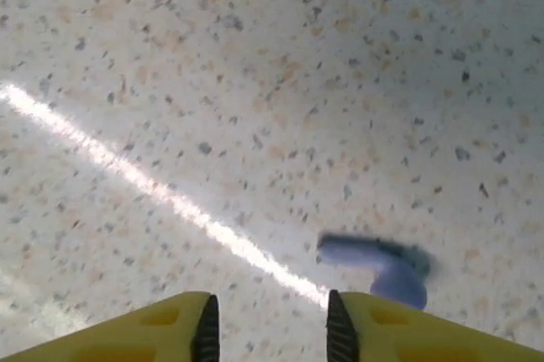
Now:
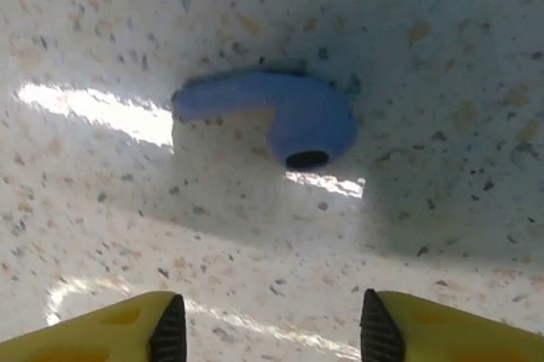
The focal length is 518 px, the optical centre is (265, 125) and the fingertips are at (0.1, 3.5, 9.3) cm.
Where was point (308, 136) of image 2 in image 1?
[395, 295]
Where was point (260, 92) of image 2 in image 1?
[373, 261]
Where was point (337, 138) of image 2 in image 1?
[411, 301]
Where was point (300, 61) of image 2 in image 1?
[400, 246]
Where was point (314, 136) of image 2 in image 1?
[398, 296]
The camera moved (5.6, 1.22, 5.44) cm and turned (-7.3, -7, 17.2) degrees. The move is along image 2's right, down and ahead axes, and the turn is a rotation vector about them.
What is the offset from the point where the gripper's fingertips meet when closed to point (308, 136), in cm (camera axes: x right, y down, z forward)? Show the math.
Match in image 1: (395, 295)
Lens distortion: small
With the camera's turn undone = (395, 295) rotated by (7.3, 7, -17.2) degrees = (495, 176)
Parallax in x = 495 - 308 = 187 px
Pixels from centre = 495 - 265 = 230 px
Depth = (focal length * move right - pixels from centre * move ahead) / parallax = (518 * 5.6 - 230 * 5.44) / 187 = (2900.8 - 1251.2) / 187 = 1649.6 / 187 = 8.8 cm
Right of the camera = (x - centre x) * depth / focal length = (308 - 265) * 8.8 / 518 = 0.7 cm
Down from the camera = (y - centre y) * depth / focal length = (136 - 125) * 8.8 / 518 = 0.2 cm
Offset = (right, down, depth) - fingertips = (0.7, 0.2, 8.8) - (0.1, 3.5, 9.3) = (0.6, -3.3, -0.5) cm
Between the fingers? no
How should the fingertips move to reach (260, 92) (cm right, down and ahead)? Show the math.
Match in image 1: (373, 261)
Lens distortion: small
With the camera's turn undone = (373, 261) rotated by (7.3, 7, -17.2) degrees = (464, 149)
Parallax in x = 464 - 260 = 204 px
Pixels from centre = 464 - 265 = 199 px
Depth = (focal length * move right - pixels from centre * move ahead) / parallax = (518 * 5.6 - 199 * 5.44) / 204 = (2900.8 - 1082.56) / 204 = 1818.24 / 204 = 8.9 cm
Right of the camera = (x - centre x) * depth / focal length = (260 - 265) * 8.9 / 518 = -0.1 cm
Down from the camera = (y - centre y) * depth / focal length = (92 - 125) * 8.9 / 518 = -0.6 cm
Offset = (right, down, depth) - fingertips = (-0.1, -0.6, 8.9) - (0.1, 3.5, 9.3) = (-0.2, -4.1, -0.4) cm
Between the fingers? no
